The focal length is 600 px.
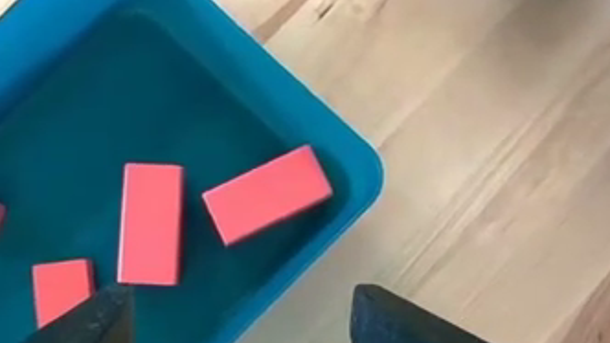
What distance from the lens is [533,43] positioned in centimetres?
37.1

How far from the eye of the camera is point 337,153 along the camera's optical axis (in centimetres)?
30.3

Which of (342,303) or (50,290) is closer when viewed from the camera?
(50,290)

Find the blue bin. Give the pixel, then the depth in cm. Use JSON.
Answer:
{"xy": [234, 35], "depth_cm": 28.8}

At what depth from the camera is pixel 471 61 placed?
365 millimetres

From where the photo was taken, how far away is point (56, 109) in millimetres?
326

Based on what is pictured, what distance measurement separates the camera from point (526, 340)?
13.24 inches

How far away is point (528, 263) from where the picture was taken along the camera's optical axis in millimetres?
345

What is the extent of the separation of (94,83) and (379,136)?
16.5 cm

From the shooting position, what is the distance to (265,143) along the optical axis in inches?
13.32

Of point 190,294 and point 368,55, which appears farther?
point 368,55

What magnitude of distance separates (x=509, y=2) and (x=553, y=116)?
71 mm

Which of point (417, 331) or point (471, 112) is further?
point (471, 112)

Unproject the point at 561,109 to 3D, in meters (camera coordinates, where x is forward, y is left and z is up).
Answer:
(0.365, -0.140, 0.034)

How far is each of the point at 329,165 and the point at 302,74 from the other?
65mm

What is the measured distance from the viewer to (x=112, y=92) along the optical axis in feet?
1.091

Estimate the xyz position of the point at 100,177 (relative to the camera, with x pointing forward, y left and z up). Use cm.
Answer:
(32.3, 11.6, -0.3)

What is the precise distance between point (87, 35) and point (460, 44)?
0.702 feet
